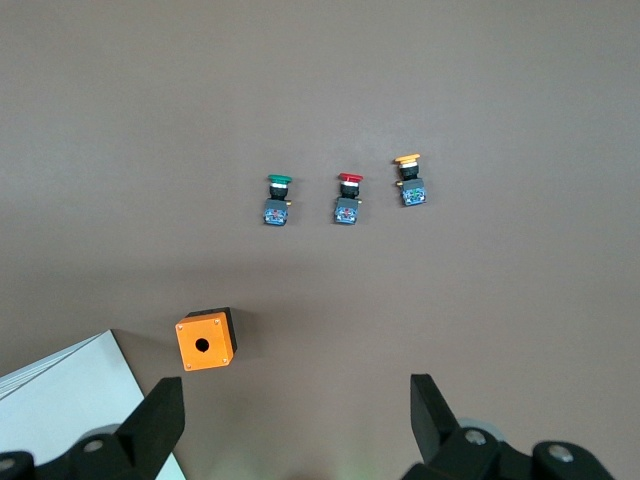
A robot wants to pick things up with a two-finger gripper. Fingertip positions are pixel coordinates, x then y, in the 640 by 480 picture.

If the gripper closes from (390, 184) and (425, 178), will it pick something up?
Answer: Yes

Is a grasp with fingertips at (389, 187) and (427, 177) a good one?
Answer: Yes

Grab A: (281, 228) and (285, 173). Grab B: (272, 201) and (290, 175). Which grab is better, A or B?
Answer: A

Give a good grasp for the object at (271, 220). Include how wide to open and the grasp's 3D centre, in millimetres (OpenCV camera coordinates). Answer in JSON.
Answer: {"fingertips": [[261, 198], [295, 202]], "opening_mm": 54, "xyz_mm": [-70, -66, 624]}

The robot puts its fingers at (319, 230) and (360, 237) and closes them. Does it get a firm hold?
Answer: No

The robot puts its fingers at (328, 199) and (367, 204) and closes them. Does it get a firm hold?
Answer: Yes

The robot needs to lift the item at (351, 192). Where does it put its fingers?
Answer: [[332, 195], [365, 201]]

